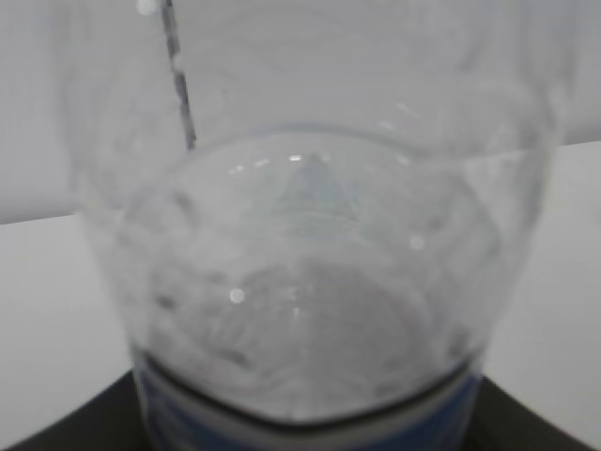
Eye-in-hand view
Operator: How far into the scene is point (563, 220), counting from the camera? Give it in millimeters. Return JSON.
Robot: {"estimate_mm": 338}
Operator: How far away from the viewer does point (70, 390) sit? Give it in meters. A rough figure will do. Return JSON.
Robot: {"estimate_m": 0.23}
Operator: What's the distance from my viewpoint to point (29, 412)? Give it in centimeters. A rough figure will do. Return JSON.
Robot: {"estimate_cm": 22}
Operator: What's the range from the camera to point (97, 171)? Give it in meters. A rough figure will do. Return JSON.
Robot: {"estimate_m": 0.34}
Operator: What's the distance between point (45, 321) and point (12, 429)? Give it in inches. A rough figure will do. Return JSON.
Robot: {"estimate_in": 3}
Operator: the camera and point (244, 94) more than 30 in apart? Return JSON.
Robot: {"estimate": false}
